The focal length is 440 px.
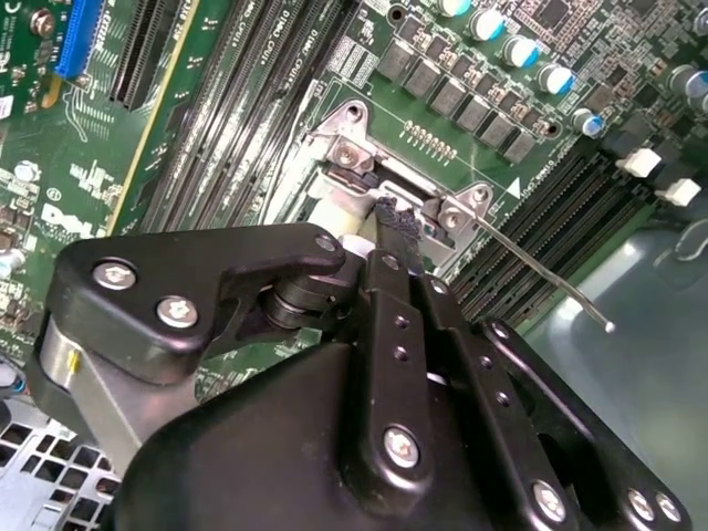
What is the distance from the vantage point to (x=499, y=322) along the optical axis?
0.124 meters

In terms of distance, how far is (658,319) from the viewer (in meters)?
0.152

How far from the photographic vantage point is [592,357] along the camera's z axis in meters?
0.168

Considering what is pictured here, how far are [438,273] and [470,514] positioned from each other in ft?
0.400

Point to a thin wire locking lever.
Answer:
(544, 276)

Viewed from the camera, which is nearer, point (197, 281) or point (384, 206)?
point (197, 281)

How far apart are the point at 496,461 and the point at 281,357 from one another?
15.4 cm

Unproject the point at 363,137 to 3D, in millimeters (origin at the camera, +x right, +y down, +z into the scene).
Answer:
(4, -43, 152)

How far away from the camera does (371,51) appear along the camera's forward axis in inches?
5.48

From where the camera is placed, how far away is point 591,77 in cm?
14.2

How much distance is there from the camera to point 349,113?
15.0 centimetres

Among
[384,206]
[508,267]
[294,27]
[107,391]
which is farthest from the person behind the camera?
[508,267]

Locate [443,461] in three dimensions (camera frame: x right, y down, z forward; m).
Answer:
(0.015, 0.033, 0.072)

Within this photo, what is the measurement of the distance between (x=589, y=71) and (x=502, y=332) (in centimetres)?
9.2

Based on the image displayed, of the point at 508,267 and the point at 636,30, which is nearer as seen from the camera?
the point at 636,30

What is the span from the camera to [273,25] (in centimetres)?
13.4

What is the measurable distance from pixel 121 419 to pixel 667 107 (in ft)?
0.590

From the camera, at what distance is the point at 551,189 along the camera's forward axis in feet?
0.521
